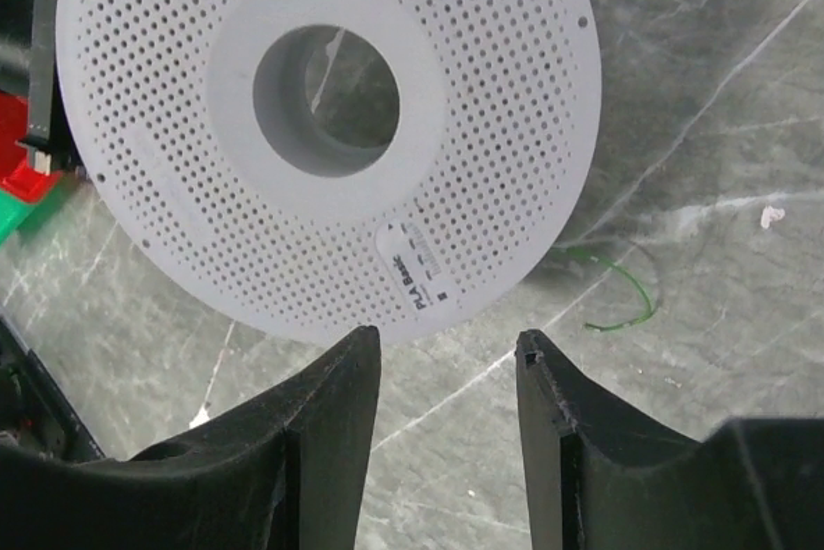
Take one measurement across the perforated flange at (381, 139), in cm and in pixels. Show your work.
True span ≈ 19.7 cm
Edges: (75, 139), (595, 139)
Apparent span = 595 - 75 = 520 px
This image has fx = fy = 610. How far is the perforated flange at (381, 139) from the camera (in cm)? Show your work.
Distance from the camera = focal length × true span / apparent span = 610 × 19.7 / 520 = 23.1 cm
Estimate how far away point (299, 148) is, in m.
0.24
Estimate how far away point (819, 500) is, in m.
0.03
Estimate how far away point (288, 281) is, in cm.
24.6
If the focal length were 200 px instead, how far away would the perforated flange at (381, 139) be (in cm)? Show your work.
Distance from the camera = focal length × true span / apparent span = 200 × 19.7 / 520 = 7.6 cm
